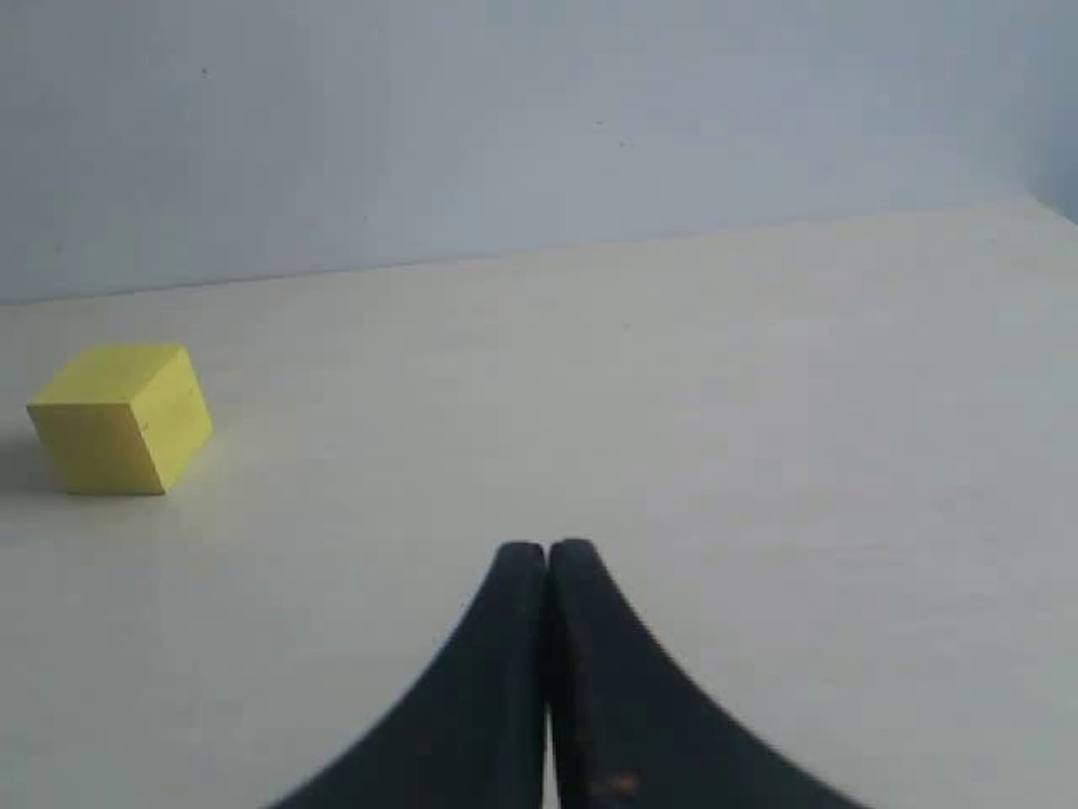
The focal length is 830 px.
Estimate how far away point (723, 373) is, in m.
0.511
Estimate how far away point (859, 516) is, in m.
0.394
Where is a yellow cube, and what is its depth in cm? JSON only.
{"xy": [122, 420], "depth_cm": 43.0}
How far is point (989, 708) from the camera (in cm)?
30.5
